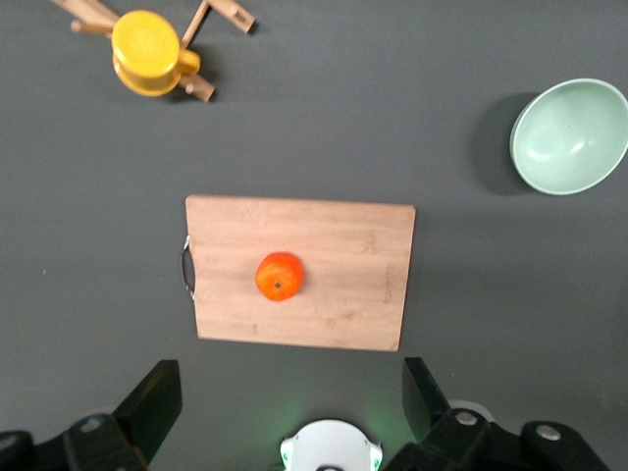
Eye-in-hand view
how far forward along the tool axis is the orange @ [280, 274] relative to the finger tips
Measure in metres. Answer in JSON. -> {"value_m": 0.361}
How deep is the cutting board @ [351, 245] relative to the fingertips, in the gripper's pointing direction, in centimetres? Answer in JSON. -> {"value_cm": 40.0}
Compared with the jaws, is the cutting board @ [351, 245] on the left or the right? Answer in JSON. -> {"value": "right"}
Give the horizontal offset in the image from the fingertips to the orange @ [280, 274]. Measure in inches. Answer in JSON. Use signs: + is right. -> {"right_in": -1.6}
